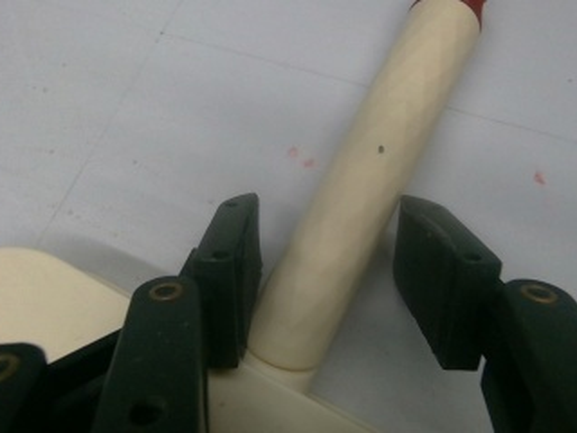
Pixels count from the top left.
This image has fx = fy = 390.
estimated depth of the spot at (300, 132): 13.0cm
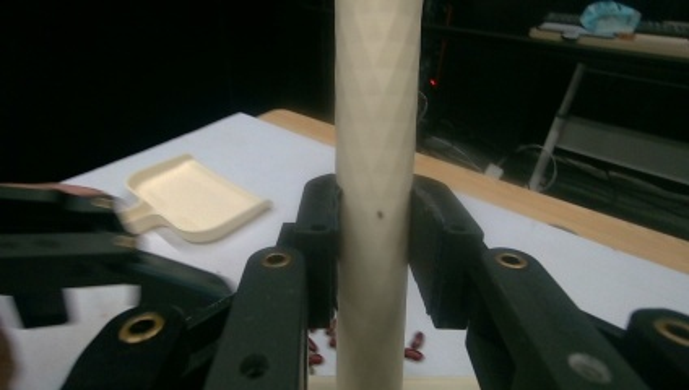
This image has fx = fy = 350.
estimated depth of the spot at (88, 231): 13.6cm
